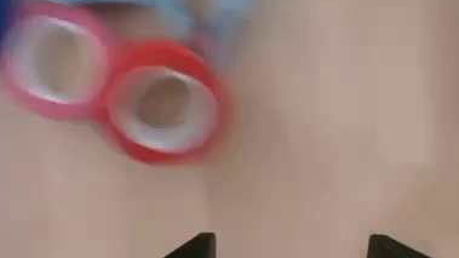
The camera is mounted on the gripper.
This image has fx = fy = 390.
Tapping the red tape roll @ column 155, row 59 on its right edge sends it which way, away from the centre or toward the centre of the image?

away from the centre

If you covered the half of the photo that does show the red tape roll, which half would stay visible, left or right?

right

